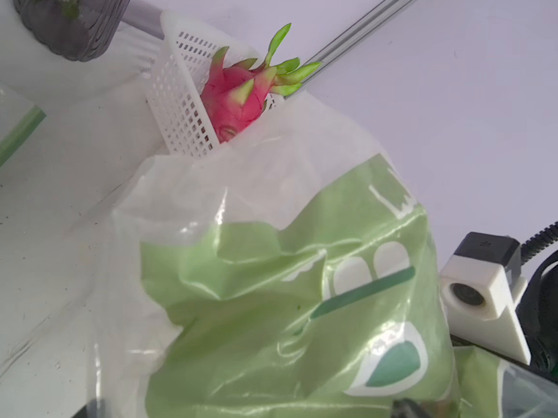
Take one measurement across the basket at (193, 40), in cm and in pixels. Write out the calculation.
True size ~ 16.9 cm
Edge pixels: (163, 136), (214, 28)
Size in pixels = sqrt((214 - 163)**2 + (136 - 28)**2) = 119 px
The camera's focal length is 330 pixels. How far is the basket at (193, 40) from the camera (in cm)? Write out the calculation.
Distance = focal length * true size / size in pixels = 330 * 16.9 / 119 = 46.9 cm
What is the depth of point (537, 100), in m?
0.615
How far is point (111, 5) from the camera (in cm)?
36.3
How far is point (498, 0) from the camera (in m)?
0.630
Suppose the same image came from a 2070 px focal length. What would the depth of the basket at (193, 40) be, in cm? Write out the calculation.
Distance = focal length * true size / size in pixels = 2070 * 16.9 / 119 = 294.0 cm
